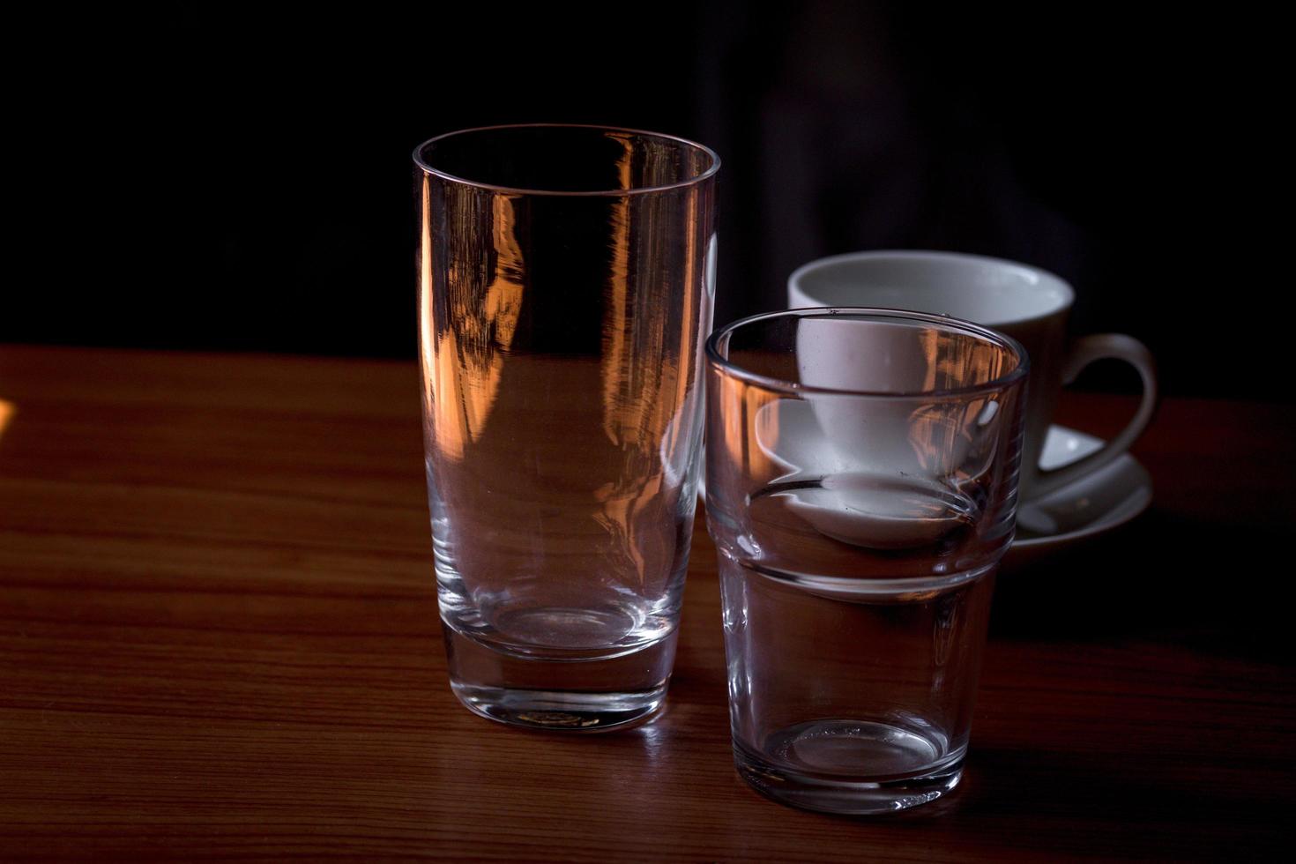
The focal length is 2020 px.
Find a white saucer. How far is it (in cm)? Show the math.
Pixel: (1056, 505)
Endpoints: (699, 482), (1146, 505)
Size in the image = √((1146 - 699)² + (505 - 482)²) = 448 px
True size ≈ 13.7 cm
Distance from the camera = focal length · true size / size in the image = 2020 · 13.7 / 448 = 61.8 cm
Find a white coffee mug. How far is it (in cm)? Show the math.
Pixel: (1001, 311)
Endpoints: (819, 259), (1149, 420)
Size in the image = √((1149 - 819)² + (420 - 259)²) = 367 px
True size ≈ 12.0 cm
Distance from the camera = focal length · true size / size in the image = 2020 · 12.0 / 367 = 66.0 cm
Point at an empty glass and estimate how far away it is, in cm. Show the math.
Pixel: (565, 411)
Endpoints: (560, 726), (565, 126)
Size in the image = √((565 - 560)² + (726 - 126)²) = 600 px
True size ≈ 14.0 cm
Distance from the camera = focal length · true size / size in the image = 2020 · 14.0 / 600 = 47.1 cm
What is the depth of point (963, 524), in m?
0.440
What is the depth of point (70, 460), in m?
0.649
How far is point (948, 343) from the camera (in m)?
0.462
